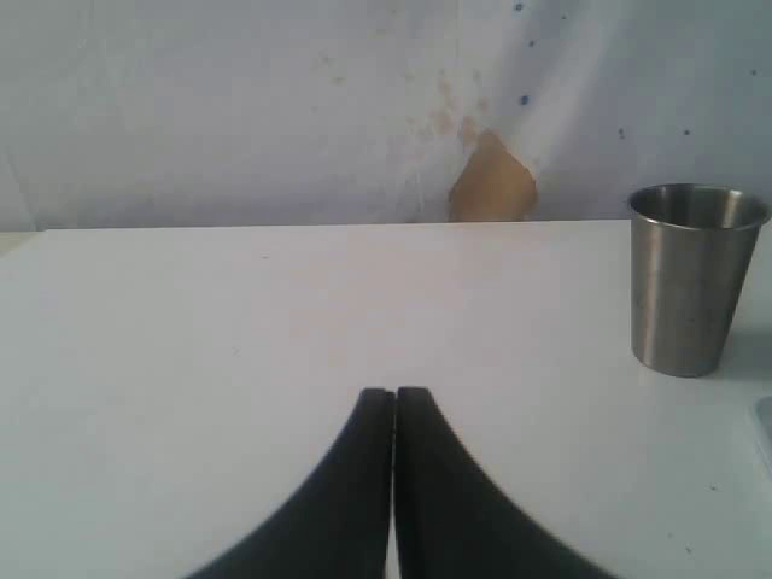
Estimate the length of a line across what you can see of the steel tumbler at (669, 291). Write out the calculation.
Actual span ≈ 13.5 cm
Endpoints: (645, 364), (707, 185)
Apparent span = √((707 − 645)² + (364 − 185)²) = 189 px
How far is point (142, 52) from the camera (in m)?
0.692
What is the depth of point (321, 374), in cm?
44.8
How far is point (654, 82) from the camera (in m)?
0.659
